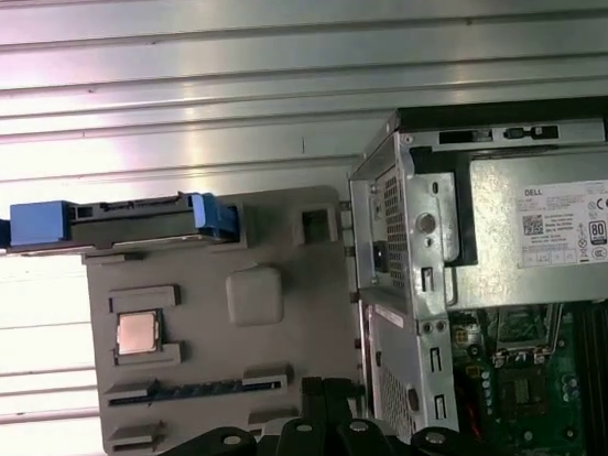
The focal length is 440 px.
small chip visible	1
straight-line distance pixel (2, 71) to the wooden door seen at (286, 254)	Wooden door not found
